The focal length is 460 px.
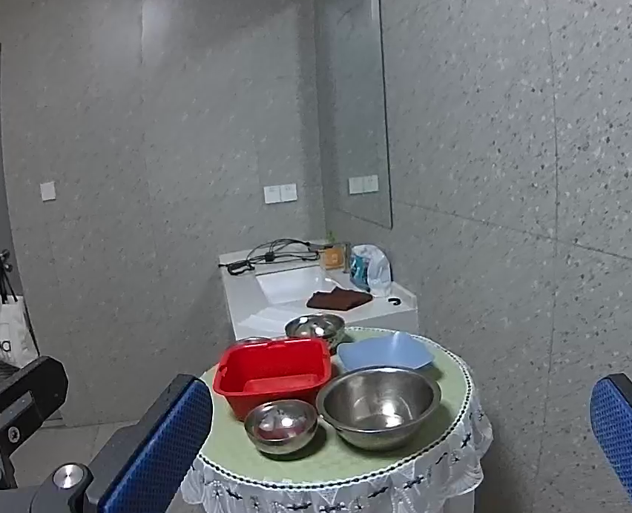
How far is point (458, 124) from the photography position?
1.066 metres

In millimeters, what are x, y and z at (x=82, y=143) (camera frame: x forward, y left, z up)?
(2137, 1254, 571)

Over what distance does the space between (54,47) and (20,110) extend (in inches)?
14.75

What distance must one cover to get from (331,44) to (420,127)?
99.4cm

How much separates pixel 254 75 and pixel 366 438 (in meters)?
2.087

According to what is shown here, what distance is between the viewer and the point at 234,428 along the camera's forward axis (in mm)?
793

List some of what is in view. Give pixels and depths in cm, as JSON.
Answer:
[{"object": "round table", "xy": [334, 474], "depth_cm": 64.5}, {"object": "steel bowls", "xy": [380, 408], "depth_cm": 80.2}]

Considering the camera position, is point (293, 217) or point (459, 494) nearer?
point (459, 494)

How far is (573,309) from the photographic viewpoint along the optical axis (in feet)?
2.505

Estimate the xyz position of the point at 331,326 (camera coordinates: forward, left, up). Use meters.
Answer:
(1.109, -0.037, -0.171)

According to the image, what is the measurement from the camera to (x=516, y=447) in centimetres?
101.2

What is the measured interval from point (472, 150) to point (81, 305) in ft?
7.140

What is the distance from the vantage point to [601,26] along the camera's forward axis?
563 mm

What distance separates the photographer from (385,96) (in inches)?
58.53

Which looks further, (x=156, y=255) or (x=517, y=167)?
(x=156, y=255)

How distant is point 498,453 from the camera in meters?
1.108

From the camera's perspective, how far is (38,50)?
6.428ft

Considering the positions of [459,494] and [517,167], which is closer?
[459,494]
